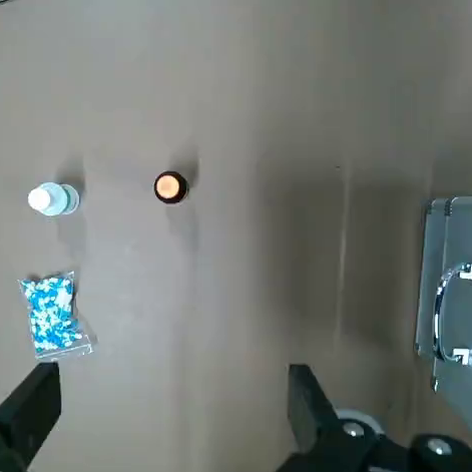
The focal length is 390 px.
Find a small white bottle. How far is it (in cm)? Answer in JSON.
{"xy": [51, 198], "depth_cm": 51.8}
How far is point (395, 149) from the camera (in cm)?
58.6
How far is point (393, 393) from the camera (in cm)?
62.5
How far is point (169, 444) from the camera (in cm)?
64.2
